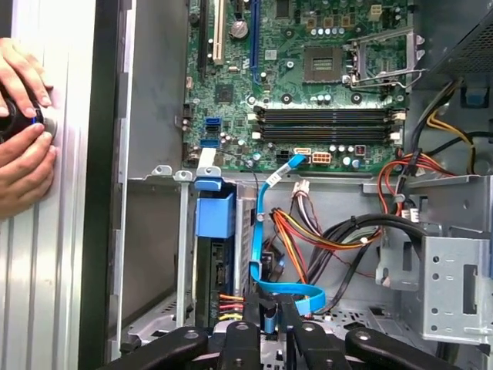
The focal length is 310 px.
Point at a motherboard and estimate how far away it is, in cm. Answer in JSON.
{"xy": [286, 80], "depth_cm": 34.3}
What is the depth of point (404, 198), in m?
0.289
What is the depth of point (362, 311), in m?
0.332
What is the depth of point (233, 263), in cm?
21.7
